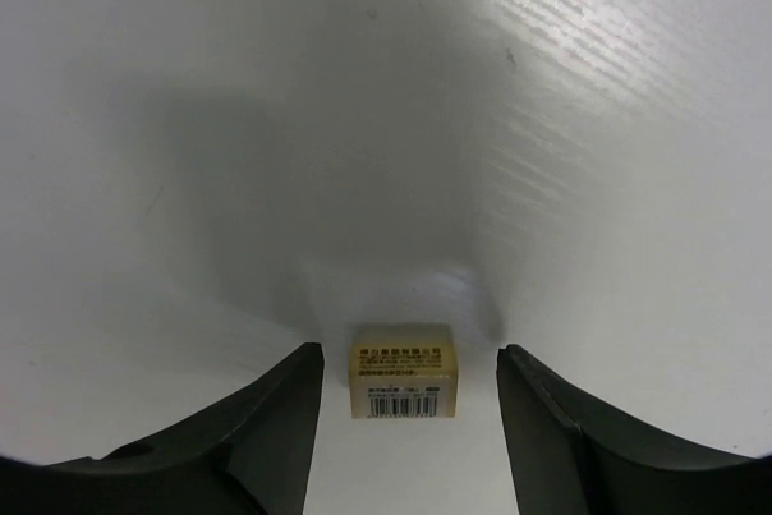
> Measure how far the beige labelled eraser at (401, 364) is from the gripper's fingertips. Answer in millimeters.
6 millimeters
